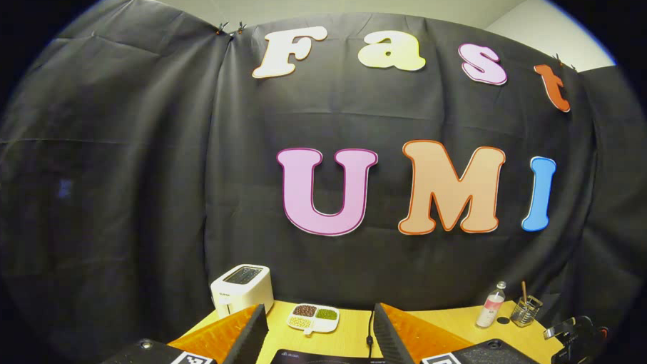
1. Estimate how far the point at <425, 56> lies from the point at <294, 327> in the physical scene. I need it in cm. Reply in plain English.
~104.5 centimeters
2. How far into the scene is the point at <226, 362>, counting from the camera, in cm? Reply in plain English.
About 6.1 centimeters from the camera.
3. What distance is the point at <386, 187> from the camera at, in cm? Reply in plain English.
62.7 centimeters or so.
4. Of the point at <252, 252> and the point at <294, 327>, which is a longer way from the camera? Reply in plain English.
It would be the point at <252, 252>.
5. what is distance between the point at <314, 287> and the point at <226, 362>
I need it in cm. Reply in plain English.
It comes to 68.1 centimeters.
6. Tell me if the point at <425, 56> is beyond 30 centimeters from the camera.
Yes.
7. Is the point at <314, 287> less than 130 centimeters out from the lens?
Yes.
